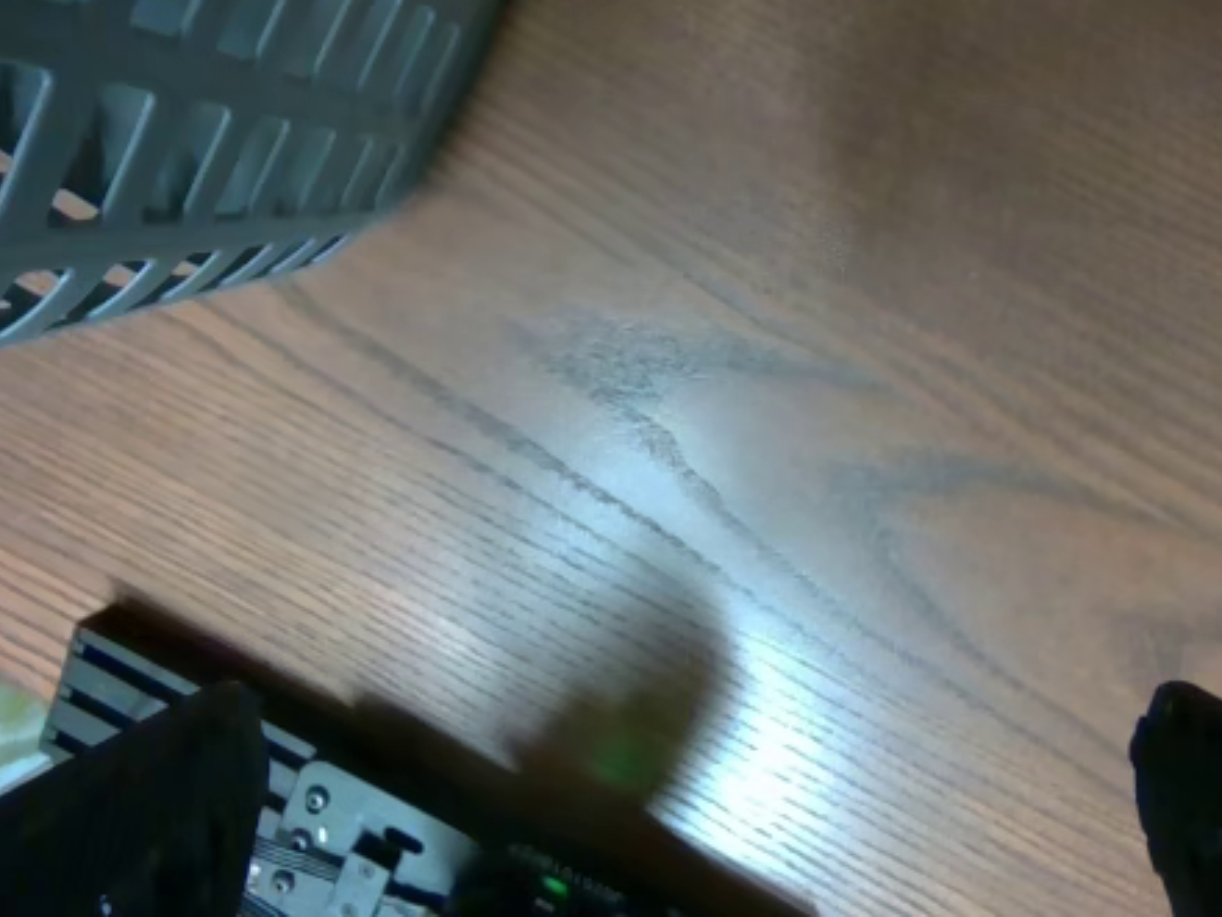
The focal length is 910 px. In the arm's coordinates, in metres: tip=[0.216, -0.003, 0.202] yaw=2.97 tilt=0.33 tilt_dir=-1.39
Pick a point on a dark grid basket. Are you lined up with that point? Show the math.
Dark grid basket: at (123, 101)
Going straight down, the gripper lands at: (759, 422)
Offset right in the image ≈ -0.104 m
Offset up in the image ≈ 0.076 m
Image right, in the arm's axes = (cos(yaw), sin(yaw)) = (cos(2.97), sin(2.97)) = (-0.985, 0.171)
Image up, in the arm's axes = (-sin(yaw), cos(yaw)) = (-0.171, -0.985)
Move = offset right × image right + offset up × image up = -0.104 × (-0.985, 0.171) + 0.076 × (-0.171, -0.985) = (0.089, -0.093) m
New position = tip + move = (0.216, -0.003) + (0.089, -0.093) = (0.305, -0.096) m
Length of the move = √(0.089² + (-0.093)²) = 0.129 m
Lined up (within 0.02 m)? 0.129 ≥ 0.02, so no
